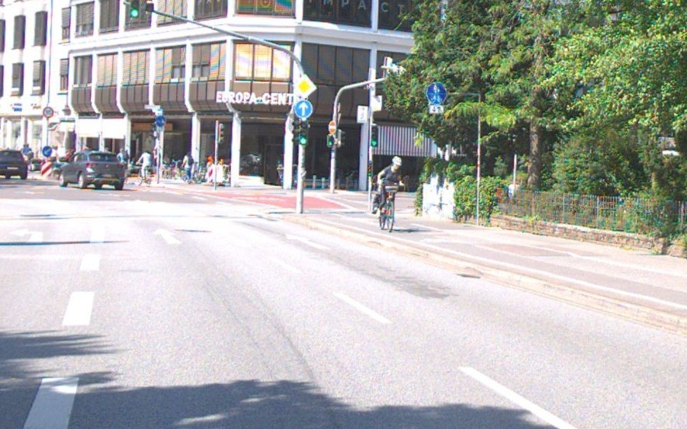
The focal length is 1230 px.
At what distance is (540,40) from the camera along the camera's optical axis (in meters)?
31.4

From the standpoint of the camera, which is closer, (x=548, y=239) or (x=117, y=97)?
(x=548, y=239)

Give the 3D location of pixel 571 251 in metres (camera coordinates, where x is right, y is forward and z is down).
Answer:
(4.31, 23.08, 0.68)

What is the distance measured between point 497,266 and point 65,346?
1019cm

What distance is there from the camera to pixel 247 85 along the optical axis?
64.2 m

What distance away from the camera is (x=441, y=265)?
70.9 feet

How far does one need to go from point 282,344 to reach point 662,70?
1192cm

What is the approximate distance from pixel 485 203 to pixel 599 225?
7.09 meters

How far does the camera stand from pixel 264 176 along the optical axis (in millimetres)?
68371

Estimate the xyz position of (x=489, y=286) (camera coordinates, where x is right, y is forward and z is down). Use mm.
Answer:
(2106, 17728, 989)

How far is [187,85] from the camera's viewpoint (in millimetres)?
68384

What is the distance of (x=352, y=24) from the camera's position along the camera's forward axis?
65.5 metres

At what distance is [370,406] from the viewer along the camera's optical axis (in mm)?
8182

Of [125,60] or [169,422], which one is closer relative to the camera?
[169,422]

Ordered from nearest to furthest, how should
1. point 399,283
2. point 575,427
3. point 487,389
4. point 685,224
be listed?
1. point 575,427
2. point 487,389
3. point 399,283
4. point 685,224

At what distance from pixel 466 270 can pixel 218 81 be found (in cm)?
4662

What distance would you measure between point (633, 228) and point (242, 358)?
55.1 feet

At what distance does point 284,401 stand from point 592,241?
63.7ft

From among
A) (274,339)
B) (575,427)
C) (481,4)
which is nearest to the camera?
(575,427)

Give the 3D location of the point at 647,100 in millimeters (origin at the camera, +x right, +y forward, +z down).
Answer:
(5507, 21868, -1950)

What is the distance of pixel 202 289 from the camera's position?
51.0 feet

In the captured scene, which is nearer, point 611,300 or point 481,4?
point 611,300

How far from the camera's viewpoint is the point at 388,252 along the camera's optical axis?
24.7 metres
